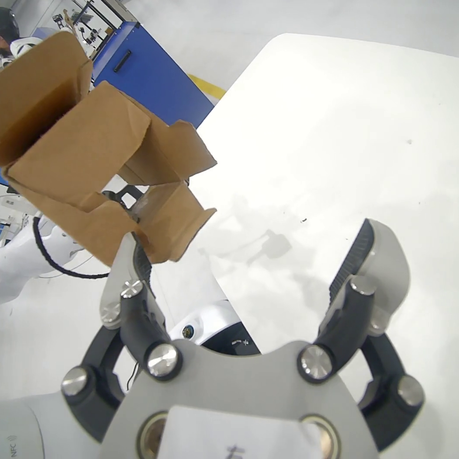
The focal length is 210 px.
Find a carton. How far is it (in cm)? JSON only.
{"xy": [82, 165], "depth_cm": 11.4}
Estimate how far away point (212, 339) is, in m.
0.72
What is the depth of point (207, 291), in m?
1.26
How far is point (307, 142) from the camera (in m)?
0.43
